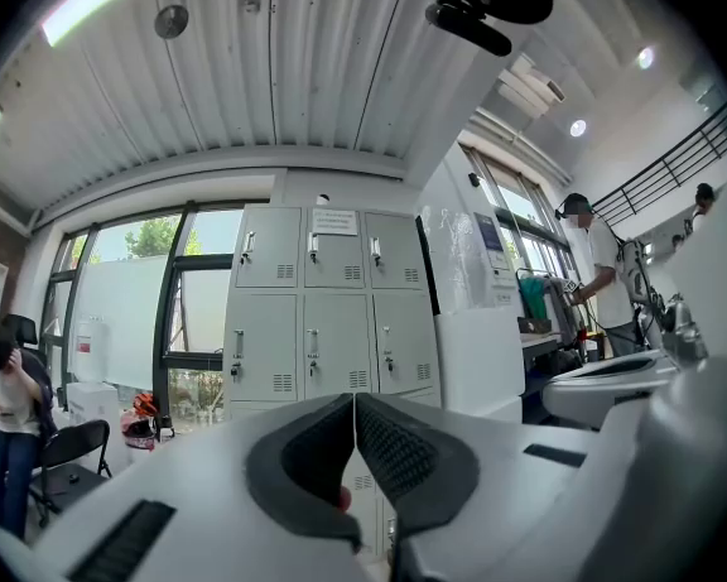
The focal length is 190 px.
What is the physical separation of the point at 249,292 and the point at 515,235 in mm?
3340

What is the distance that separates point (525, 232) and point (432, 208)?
2655mm

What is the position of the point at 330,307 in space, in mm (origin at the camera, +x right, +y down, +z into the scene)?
(-135, 66, 758)

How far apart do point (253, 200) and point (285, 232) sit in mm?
1250

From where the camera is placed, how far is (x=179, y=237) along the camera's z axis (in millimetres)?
1283

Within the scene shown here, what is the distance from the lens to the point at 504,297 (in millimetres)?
1602

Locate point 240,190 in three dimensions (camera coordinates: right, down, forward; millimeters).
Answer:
(-1125, -959, 1475)

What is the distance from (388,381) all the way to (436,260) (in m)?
0.66

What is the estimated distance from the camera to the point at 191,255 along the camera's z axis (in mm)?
1300

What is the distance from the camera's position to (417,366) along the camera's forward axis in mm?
764

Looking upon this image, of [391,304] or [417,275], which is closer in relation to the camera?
[391,304]

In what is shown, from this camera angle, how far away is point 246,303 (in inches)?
26.74

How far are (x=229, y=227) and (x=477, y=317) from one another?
2038 mm

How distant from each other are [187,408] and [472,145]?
5650 millimetres

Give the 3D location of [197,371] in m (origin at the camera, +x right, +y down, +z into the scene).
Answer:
(-1.289, 0.618, 1.109)

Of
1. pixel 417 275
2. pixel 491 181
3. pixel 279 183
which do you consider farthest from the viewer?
pixel 491 181

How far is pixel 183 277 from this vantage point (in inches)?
50.89

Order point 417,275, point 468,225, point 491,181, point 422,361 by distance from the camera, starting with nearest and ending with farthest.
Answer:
point 422,361
point 417,275
point 468,225
point 491,181

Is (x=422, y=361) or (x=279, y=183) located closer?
(x=422, y=361)

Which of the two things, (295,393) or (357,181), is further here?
(357,181)

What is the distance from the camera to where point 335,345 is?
0.71 meters

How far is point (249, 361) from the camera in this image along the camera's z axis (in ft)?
2.02

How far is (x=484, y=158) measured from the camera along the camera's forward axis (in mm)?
3277
